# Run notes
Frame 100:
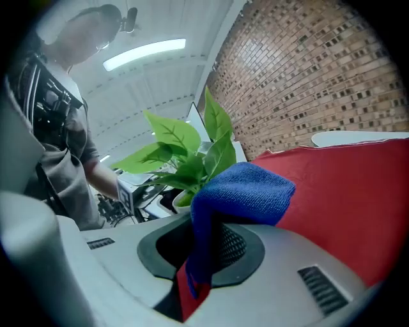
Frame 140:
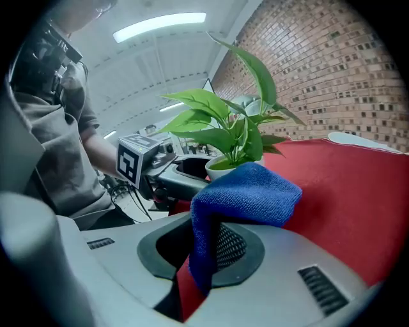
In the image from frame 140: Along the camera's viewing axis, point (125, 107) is 2.99 m out.
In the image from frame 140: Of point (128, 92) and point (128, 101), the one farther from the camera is point (128, 101).
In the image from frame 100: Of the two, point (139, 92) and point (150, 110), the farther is point (150, 110).
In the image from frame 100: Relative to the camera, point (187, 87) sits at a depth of 2.82 m.
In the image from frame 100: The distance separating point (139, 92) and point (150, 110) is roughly 1.01 m.
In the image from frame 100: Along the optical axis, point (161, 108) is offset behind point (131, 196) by 3.01 m.
